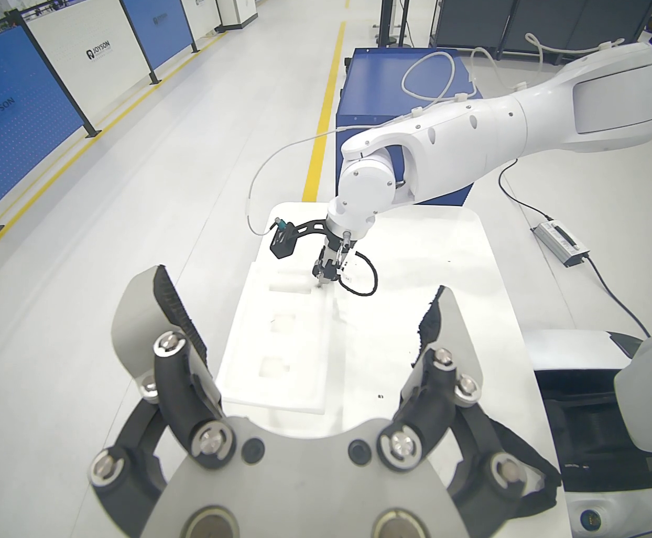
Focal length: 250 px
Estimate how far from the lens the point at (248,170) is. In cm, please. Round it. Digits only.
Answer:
194
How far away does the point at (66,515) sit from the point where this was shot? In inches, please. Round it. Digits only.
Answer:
27
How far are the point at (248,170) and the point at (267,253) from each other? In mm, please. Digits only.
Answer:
1543
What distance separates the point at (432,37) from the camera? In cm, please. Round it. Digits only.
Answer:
322
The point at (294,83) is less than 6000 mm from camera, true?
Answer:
yes
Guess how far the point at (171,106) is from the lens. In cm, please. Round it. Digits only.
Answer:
279
